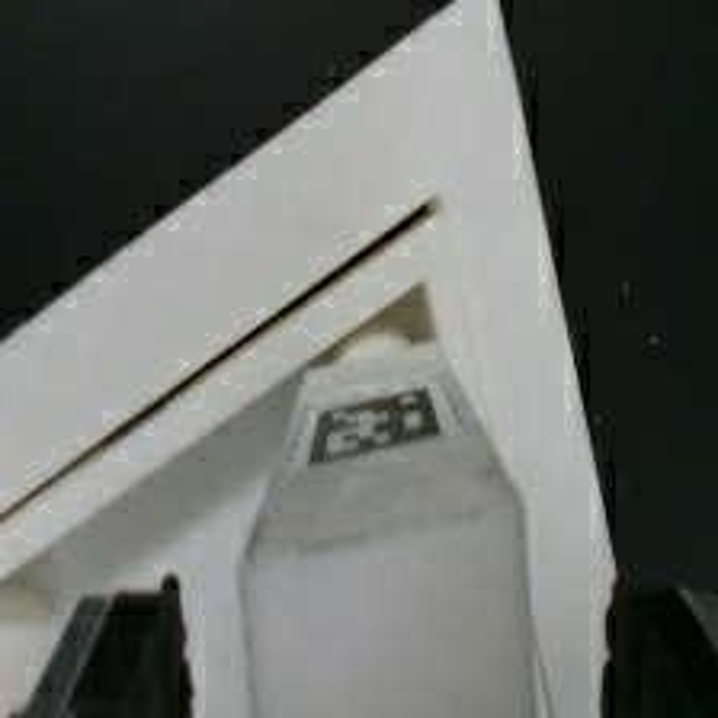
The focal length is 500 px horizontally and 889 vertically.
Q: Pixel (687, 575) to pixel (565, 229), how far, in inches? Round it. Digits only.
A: 3
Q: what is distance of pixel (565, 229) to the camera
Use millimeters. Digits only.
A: 139
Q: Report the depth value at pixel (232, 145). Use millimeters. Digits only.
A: 137
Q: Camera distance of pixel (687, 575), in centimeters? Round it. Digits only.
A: 15
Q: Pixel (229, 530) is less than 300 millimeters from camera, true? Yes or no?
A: Yes
